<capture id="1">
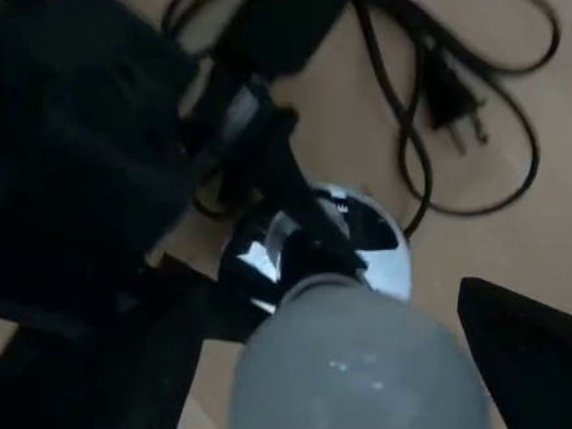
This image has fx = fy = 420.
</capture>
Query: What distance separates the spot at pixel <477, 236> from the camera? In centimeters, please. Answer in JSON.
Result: {"result_cm": 23}
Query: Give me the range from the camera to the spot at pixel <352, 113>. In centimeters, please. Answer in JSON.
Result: {"result_cm": 22}
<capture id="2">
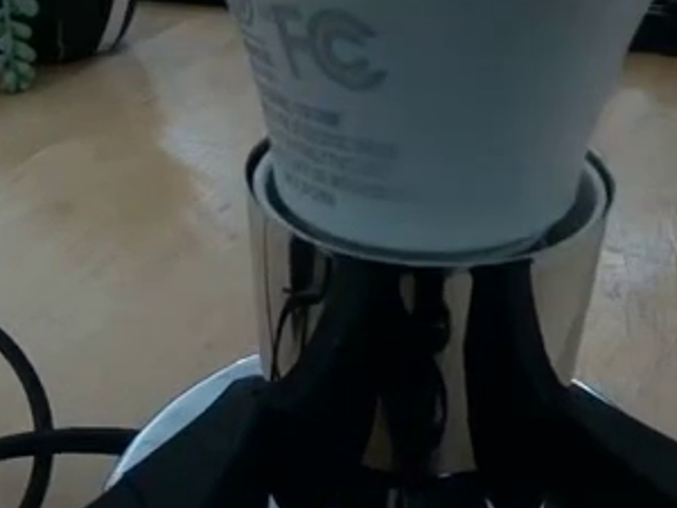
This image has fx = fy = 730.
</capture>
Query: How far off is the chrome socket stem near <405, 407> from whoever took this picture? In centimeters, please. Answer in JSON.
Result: {"result_cm": 8}
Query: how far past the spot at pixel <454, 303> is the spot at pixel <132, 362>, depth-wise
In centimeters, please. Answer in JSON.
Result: {"result_cm": 11}
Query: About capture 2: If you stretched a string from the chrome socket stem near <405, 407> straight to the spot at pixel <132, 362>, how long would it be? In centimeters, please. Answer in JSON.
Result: {"result_cm": 12}
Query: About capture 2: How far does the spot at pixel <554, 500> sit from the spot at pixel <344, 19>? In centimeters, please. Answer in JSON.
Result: {"result_cm": 7}
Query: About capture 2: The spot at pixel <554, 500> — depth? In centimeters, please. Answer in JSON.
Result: {"result_cm": 10}
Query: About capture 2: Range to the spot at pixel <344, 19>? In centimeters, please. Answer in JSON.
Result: {"result_cm": 6}
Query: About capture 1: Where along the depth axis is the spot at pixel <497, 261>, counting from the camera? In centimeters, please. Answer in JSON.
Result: {"result_cm": 23}
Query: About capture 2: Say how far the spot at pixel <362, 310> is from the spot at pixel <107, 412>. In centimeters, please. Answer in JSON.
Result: {"result_cm": 12}
